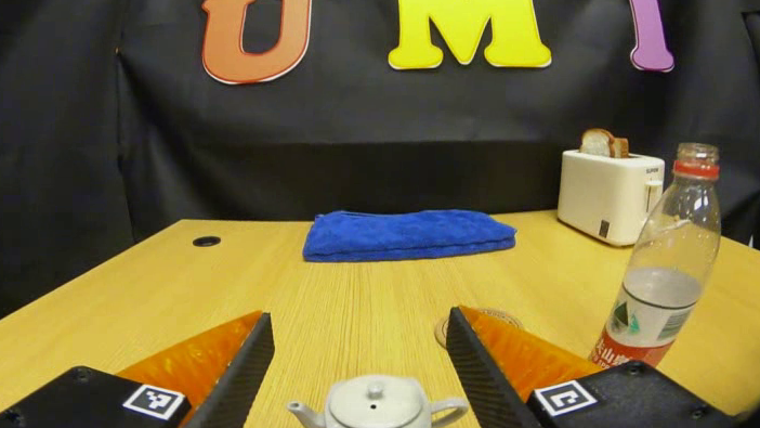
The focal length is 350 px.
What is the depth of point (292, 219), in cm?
72.2
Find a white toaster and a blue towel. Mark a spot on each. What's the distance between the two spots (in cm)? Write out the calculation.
White toaster: at (610, 186), depth ≈ 45.4 cm
Blue towel: at (436, 232), depth ≈ 52.7 cm
Gap in the image plane ≈ 29.2 cm
Depth gap = 52.7 − 45.4 = 7.3 cm
Total distance = √(gap in the image plane² + depth gap²) = √(29.2² + 7.3²) = 30.1 cm
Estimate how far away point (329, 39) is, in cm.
67.1
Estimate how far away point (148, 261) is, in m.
0.460
